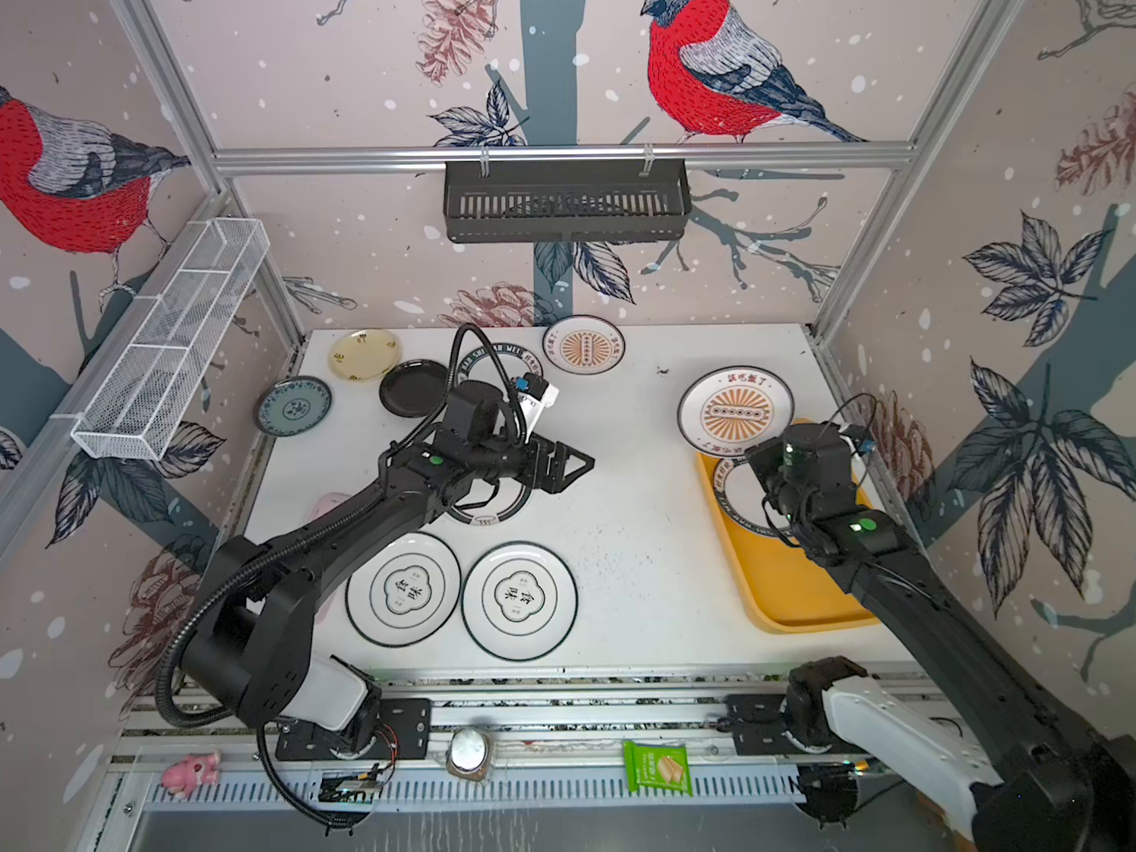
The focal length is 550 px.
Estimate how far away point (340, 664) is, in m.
0.67
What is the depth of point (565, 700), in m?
0.78
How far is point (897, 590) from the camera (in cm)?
50.8
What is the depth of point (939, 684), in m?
0.48
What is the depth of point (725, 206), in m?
1.04
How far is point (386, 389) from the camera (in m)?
1.11
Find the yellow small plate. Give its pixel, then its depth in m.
(357, 354), 1.186 m
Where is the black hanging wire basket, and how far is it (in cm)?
(483, 202), 95.5 cm
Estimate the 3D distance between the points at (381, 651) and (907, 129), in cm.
118.4
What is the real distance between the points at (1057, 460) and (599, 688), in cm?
67.1
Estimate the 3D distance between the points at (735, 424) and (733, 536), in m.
0.17
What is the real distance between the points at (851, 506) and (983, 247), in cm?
49.1
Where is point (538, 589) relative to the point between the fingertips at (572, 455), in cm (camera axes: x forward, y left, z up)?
5.5, 4.9, -21.8
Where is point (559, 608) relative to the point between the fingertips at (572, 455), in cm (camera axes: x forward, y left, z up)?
3.6, 1.8, -24.0
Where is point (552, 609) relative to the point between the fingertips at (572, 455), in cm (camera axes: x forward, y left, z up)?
3.3, 2.9, -23.9
